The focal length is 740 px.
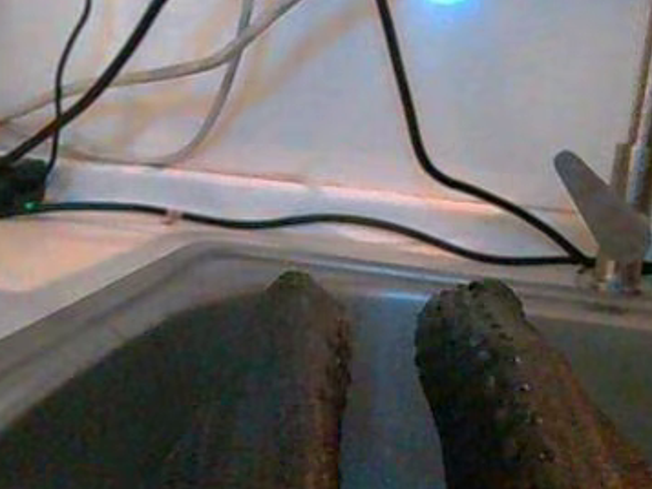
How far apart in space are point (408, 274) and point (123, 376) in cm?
18.3

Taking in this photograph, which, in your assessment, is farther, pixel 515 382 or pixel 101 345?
pixel 101 345

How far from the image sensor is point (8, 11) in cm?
53.1

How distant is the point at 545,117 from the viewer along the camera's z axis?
18.43 inches

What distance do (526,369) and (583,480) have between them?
0.015 meters

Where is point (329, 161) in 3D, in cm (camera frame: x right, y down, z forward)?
(0.2, -5.8, 51.1)

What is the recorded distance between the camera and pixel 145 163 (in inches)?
21.23

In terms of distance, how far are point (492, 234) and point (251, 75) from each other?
0.635 ft

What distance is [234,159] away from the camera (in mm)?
525

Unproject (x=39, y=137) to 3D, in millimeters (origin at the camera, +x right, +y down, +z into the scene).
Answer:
(-188, -70, 484)

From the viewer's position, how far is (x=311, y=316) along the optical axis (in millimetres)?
87

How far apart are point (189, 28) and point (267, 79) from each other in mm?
63

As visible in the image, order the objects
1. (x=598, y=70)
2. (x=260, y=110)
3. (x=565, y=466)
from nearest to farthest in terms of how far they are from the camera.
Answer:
(x=565, y=466) < (x=598, y=70) < (x=260, y=110)

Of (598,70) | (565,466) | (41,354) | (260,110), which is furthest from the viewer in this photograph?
(260,110)

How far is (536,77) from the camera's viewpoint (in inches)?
18.27

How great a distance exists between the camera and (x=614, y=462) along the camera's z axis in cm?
6.5

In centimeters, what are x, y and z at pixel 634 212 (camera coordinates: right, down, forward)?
(16.7, -1.7, 39.5)

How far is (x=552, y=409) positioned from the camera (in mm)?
70

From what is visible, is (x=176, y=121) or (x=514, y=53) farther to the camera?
(x=176, y=121)

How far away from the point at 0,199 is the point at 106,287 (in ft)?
0.597

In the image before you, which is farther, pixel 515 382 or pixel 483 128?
pixel 483 128

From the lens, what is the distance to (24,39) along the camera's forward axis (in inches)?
20.93
